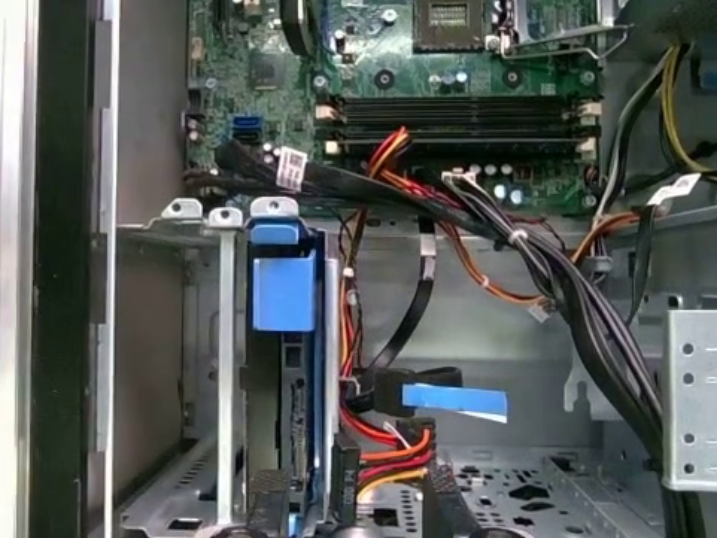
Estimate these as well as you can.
is the disk seen at column 288, row 347 nearer to camera compared to the point seen at column 197, row 347
Answer yes or no. yes
In the actual world, the black plug seen at column 346, row 473 is how far from the point at column 668, row 398 (m)? 0.113
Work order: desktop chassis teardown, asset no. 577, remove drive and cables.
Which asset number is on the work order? The asset number on the work order is 577.
What's the as-the-crow-flies distance from the point seen at column 197, row 347 to the disk seen at column 288, row 347 (m)? 0.166
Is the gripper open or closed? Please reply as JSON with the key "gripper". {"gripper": "open"}
Tell which is farther away: the point at column 173, row 181 or the black plug seen at column 346, row 473. point at column 173, row 181
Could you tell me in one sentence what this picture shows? It shows the inside of an open desktop computer case, with a green circuit board at the top, bundles of cables across the middle and a blue drive holder in a metal bay.
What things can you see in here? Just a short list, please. Circuit board, memory slots, cables, connectors, blue drive caddy, metal case
